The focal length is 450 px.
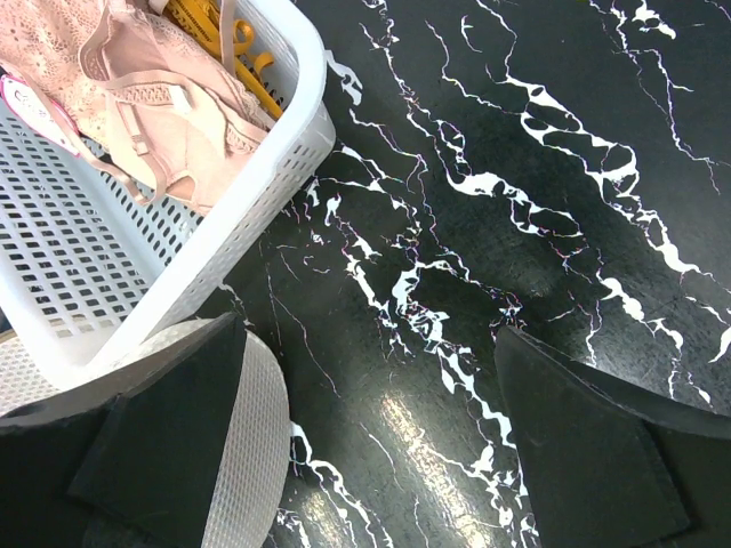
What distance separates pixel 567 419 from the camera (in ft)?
0.312

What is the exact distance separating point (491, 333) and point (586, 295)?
59mm

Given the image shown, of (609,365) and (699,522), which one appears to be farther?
(609,365)

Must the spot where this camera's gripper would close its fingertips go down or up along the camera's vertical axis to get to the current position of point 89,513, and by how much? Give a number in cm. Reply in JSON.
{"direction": "down", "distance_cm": 1.8}

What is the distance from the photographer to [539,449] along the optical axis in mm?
111

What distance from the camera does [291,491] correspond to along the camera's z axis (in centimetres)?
33.2

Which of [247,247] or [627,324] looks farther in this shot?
[247,247]

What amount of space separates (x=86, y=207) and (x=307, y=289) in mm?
214

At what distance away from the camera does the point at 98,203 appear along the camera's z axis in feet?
1.274

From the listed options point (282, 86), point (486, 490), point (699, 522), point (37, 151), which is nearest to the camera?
point (699, 522)

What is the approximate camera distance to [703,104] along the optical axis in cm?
23.9

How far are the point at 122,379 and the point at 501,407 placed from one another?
0.232m

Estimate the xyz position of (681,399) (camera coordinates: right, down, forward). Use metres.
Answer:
(0.170, 0.066, 0.242)

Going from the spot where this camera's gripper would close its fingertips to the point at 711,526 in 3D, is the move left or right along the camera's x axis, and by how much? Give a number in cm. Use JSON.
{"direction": "right", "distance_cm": 4.7}

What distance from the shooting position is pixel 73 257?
33.8 centimetres

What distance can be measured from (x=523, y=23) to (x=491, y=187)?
4.04 inches

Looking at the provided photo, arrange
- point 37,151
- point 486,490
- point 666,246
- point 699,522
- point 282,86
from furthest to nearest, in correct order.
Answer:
point 37,151 → point 282,86 → point 486,490 → point 666,246 → point 699,522

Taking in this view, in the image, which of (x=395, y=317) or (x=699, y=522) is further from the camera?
(x=395, y=317)

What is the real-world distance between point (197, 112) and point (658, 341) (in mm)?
309

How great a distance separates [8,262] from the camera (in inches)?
11.98

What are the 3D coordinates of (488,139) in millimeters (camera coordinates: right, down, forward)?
(74, -88, 281)

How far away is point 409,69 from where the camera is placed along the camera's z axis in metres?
0.301

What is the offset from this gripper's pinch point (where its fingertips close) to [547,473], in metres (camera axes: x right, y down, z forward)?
(0.044, 0.027, -0.043)

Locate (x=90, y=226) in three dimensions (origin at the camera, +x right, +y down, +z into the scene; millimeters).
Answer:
(-231, -43, 367)

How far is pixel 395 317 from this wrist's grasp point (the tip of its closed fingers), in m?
0.155

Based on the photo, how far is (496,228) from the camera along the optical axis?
0.915 feet

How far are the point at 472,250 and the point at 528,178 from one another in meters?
0.055
